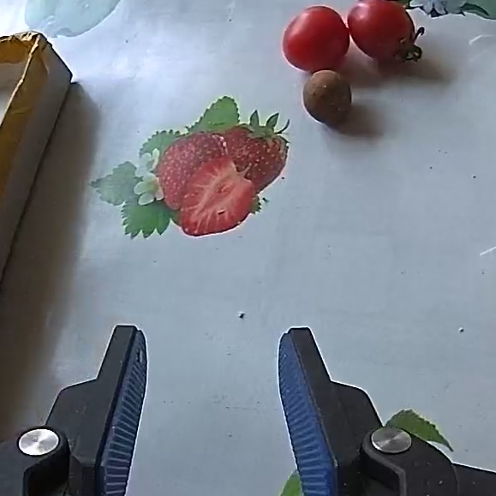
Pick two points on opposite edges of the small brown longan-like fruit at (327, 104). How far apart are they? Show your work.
True span ~ 2.3 cm
Opposite edges: (327, 70), (327, 124)
Span in the image = 124 - 70 = 54 px
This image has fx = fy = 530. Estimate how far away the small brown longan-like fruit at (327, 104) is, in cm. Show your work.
Distance = focal length * true span / span in the image = 530 * 2.3 / 54 = 22.6 cm
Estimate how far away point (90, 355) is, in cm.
21.0
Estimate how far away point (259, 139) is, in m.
0.237
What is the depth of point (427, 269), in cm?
17.8
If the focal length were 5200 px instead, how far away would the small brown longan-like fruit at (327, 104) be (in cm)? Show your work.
Distance = focal length * true span / span in the image = 5200 * 2.3 / 54 = 221.5 cm
